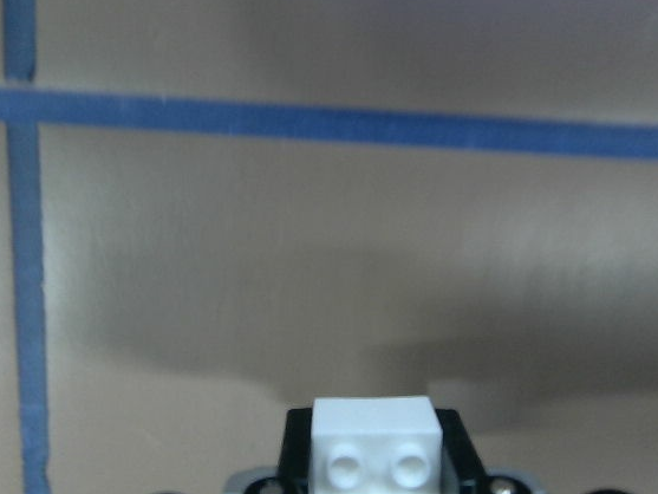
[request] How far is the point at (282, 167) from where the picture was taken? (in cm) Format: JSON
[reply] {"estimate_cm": 17.5}
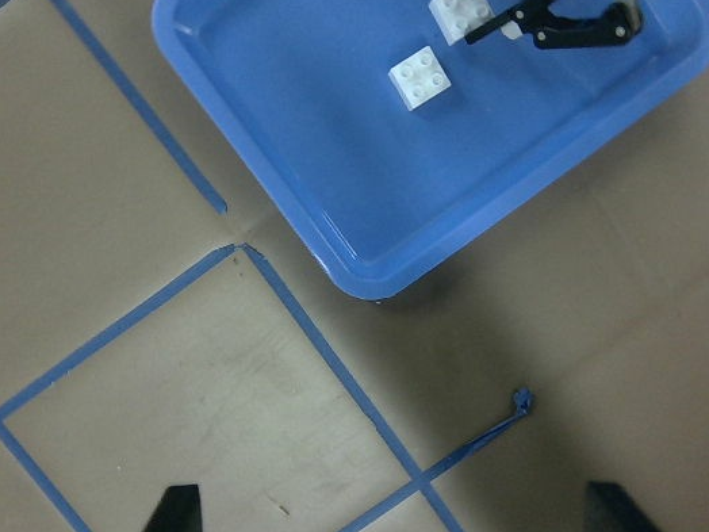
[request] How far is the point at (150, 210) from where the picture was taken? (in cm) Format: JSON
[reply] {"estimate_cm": 46.9}
